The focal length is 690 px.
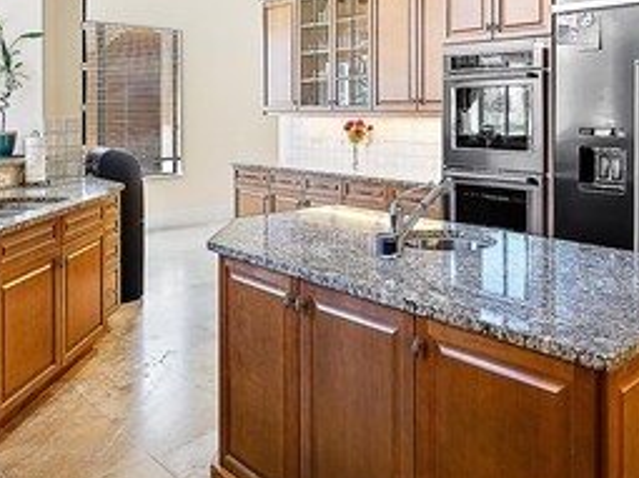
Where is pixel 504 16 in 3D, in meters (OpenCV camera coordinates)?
(1.09, -1.31, 3.82)

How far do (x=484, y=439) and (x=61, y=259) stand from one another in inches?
98.0

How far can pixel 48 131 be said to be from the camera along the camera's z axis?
4.48 m

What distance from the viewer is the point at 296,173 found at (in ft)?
18.0

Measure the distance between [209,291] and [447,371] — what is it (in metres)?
3.76

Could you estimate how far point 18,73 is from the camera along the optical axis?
440cm

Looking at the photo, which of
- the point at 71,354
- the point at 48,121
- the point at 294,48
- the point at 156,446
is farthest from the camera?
the point at 294,48

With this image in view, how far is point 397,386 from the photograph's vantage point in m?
1.85

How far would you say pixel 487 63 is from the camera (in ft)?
12.9

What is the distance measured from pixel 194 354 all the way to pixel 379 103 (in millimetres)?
2110

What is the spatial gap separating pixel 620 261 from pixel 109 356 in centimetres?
291

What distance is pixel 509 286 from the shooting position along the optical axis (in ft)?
6.02

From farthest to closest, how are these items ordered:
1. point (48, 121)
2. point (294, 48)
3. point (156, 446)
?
point (294, 48) → point (48, 121) → point (156, 446)

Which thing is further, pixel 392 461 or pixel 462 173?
pixel 462 173

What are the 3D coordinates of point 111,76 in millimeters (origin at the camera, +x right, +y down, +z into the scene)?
(-2207, -1771, 7260)

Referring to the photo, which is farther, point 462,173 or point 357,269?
point 462,173

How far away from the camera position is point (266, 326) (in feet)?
7.42

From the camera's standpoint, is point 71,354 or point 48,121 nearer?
point 71,354

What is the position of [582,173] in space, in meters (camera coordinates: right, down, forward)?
(1.34, -0.35, 3.44)

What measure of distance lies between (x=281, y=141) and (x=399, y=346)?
4.70 m

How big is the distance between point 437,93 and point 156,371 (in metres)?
2.40

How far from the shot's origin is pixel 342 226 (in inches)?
104

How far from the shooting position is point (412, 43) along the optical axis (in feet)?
14.9
